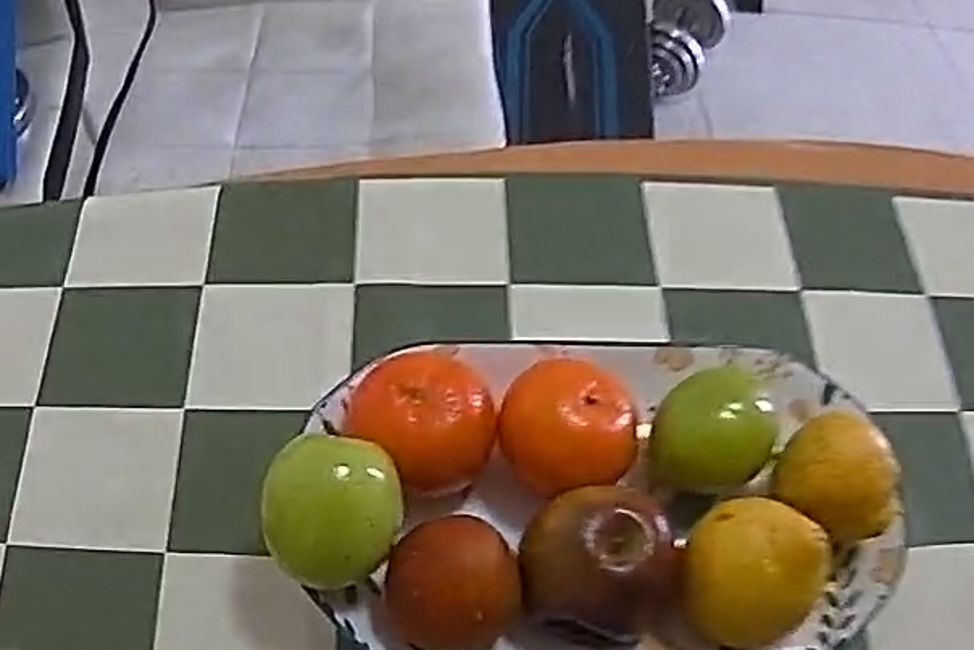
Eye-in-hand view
**In a per-half count of items, which half's total, right or left, does the green apple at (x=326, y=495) not add to?**
right

**To move the green apple toward the frame edge it is already nearest, should the wrist yaw left or right?**
right

